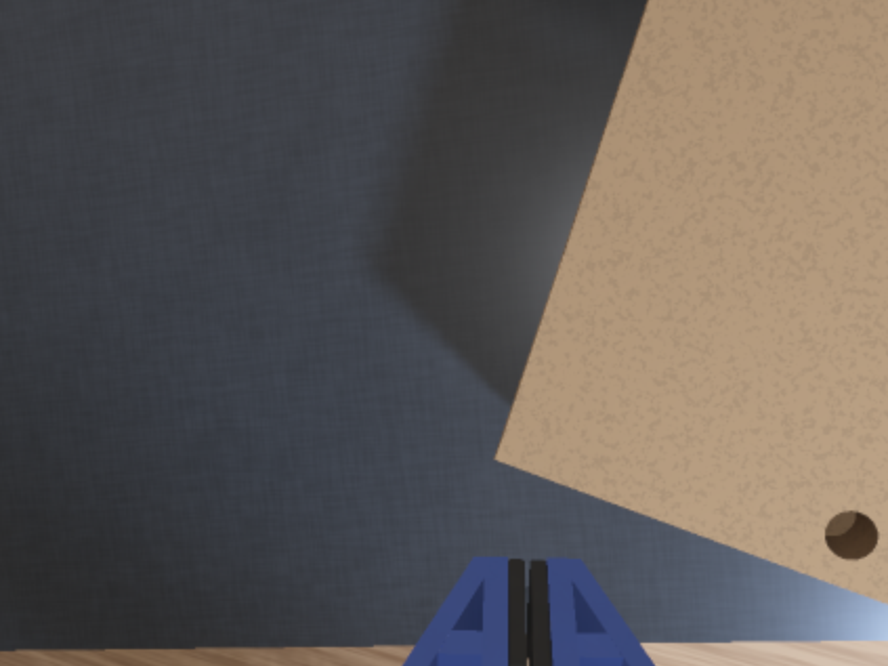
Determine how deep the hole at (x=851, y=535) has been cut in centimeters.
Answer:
Approximately 2.1 centimetres
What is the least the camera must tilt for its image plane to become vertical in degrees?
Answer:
Approximately 76°
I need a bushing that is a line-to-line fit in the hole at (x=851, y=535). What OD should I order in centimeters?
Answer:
Approximately 1.5 centimetres
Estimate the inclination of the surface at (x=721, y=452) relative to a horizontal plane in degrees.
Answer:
Approximately 0°
